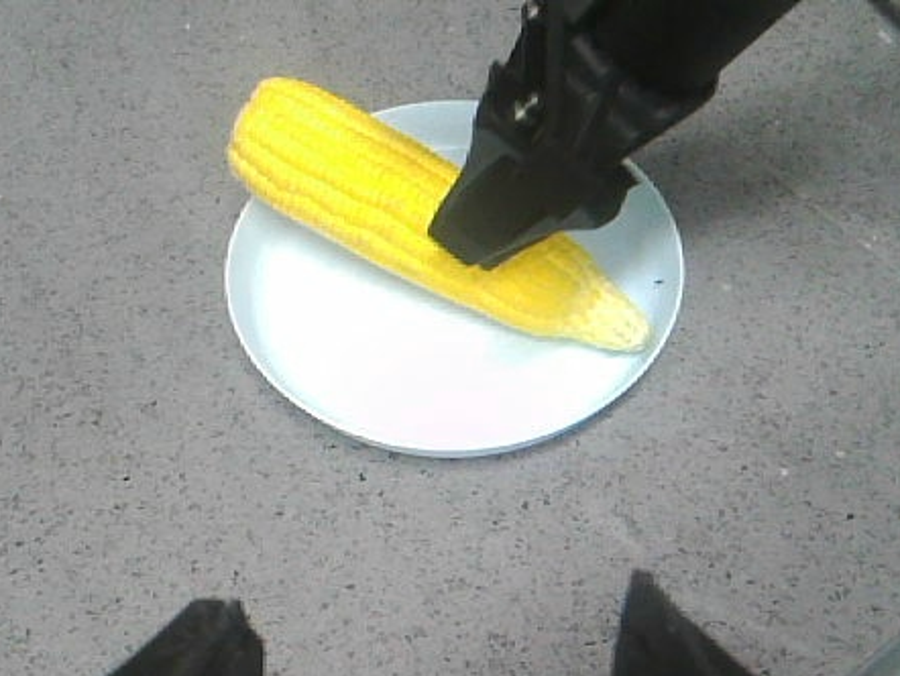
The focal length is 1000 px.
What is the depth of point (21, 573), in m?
0.357
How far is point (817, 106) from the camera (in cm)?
46.9
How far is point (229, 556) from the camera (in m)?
0.357
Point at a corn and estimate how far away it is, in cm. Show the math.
Pixel: (322, 161)
Opposite edges: (239, 116), (648, 340)
Apparent size = sqrt((648 - 239)^2 + (340 - 116)^2) = 466 px
Actual size: about 18.1 cm
Distance from the camera = focal length * actual size / apparent size = 1000 * 18.1 / 466 = 38.8 cm
